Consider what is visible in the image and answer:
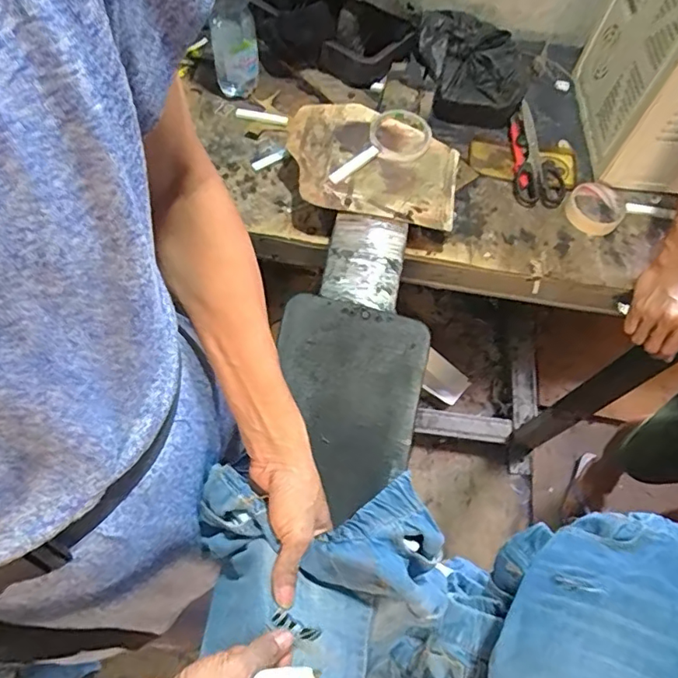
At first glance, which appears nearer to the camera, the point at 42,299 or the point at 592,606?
the point at 42,299

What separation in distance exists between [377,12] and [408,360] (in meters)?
0.533

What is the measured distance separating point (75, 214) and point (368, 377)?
1.331 feet

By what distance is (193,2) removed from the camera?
294 millimetres

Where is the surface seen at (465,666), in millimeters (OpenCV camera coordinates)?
(141, 367, 595)

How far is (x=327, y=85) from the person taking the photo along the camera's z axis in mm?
865

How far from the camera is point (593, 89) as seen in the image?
816 mm

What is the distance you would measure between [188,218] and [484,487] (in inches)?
48.38

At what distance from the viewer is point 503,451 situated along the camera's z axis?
4.724ft

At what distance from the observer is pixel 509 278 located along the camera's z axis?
762 millimetres

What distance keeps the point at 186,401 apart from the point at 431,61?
2.216 feet

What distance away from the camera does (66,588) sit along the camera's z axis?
0.376 meters

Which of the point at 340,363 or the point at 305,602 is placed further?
the point at 340,363

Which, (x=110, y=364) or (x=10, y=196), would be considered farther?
(x=110, y=364)

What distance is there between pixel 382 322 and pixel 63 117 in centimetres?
44.8

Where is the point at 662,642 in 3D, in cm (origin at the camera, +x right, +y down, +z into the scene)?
(27.6, 25.9, 45.3)

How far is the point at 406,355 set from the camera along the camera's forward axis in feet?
2.016

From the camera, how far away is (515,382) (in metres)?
1.503

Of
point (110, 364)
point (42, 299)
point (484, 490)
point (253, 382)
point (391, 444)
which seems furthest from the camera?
point (484, 490)

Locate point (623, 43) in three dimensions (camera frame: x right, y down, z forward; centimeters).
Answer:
(39.4, -41.1, 73.8)

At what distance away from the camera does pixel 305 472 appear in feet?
1.540

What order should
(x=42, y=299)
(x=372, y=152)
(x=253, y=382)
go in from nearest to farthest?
(x=42, y=299), (x=253, y=382), (x=372, y=152)

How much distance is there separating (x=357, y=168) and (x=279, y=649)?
1.870 ft
